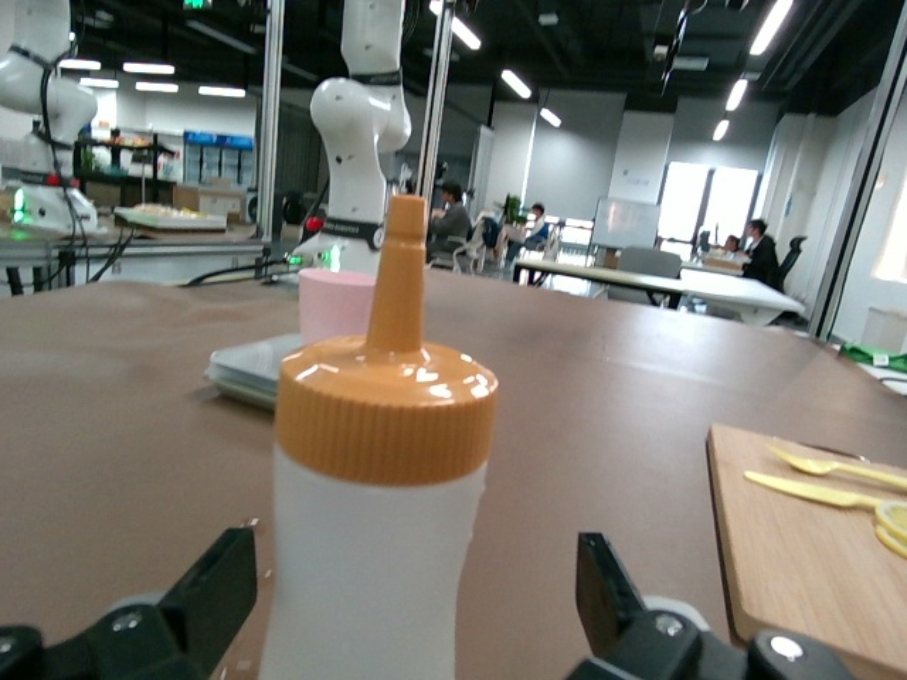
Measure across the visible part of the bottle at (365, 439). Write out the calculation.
Actual span ≈ 4.8 cm
Edge pixels: (277, 434), (489, 447)
Span in pixels = √((489 − 277)² + (447 − 434)²) = 212 px
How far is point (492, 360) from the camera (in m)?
0.77
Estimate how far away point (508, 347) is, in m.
0.85
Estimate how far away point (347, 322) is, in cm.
50.2
